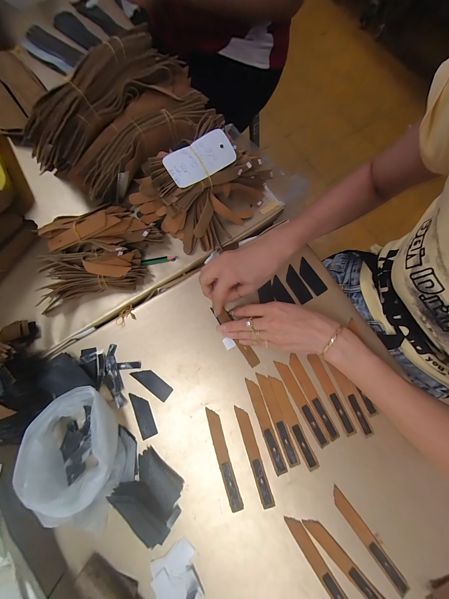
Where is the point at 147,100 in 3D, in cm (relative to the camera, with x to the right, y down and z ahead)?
(-12.4, -32.0, 34.9)

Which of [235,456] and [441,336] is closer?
[441,336]

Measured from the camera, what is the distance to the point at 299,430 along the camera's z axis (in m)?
0.306

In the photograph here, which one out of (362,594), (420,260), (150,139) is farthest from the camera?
(150,139)

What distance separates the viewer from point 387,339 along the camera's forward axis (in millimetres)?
350

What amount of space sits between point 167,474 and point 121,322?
8.78 inches

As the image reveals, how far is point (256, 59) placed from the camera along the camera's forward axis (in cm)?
59.7

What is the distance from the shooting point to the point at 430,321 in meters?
0.227

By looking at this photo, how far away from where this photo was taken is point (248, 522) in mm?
284

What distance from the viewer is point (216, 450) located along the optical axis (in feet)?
0.994

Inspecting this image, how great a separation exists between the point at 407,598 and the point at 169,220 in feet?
1.931

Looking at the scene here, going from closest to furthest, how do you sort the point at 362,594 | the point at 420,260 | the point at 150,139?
the point at 420,260 → the point at 362,594 → the point at 150,139

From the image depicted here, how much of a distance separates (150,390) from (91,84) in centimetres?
44.8

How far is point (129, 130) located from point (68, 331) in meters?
0.333

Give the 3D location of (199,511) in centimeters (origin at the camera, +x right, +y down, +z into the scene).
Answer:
(-3.4, 28.0, 28.7)

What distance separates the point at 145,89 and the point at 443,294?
19.03 inches

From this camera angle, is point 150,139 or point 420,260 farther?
point 150,139

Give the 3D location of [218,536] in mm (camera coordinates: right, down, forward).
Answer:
(-8, 308, 282)

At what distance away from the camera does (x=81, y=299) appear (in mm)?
346

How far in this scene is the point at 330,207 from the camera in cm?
31.8

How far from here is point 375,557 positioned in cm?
27.1

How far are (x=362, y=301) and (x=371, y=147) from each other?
1489mm
